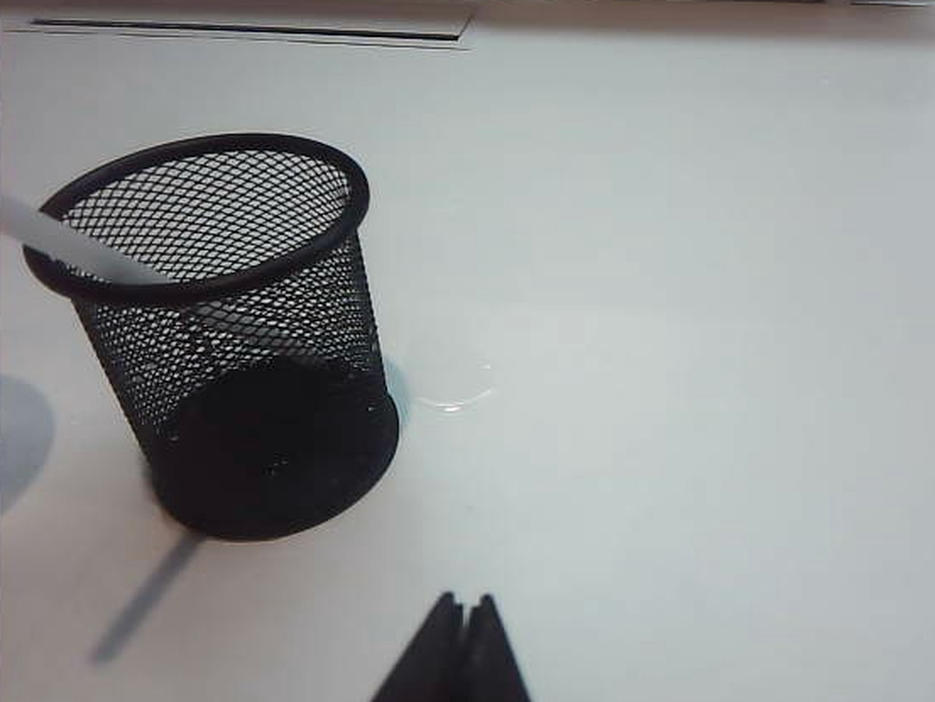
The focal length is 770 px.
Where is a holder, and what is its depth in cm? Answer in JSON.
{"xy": [227, 347], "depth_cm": 20.8}
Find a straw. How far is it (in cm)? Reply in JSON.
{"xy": [56, 247], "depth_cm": 16.8}
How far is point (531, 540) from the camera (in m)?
0.25
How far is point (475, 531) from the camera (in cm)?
24.8
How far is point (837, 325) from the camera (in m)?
0.33
